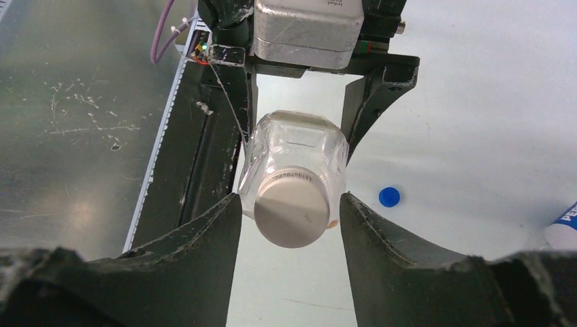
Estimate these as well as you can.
Pulled directly away from the camera, would the blue cap at x=388, y=196 lead the way ahead of the white cap at x=292, y=214?
(A) no (B) yes
Answer: (B)
Switching sharp focus from the white cap at x=292, y=214 to the blue cap at x=388, y=196, should the focus distance move farther or nearer?
(A) farther (B) nearer
Answer: (A)
If someone said the white cap at x=292, y=214 is to the right of the blue cap at x=388, y=196 in this photo, would they be wrong?
(A) no (B) yes
Answer: (B)
Which way does the white cap at x=292, y=214 slide in the picture if it's pulled toward the blue cap at x=388, y=196, left or right?
(A) left (B) right
Answer: (B)
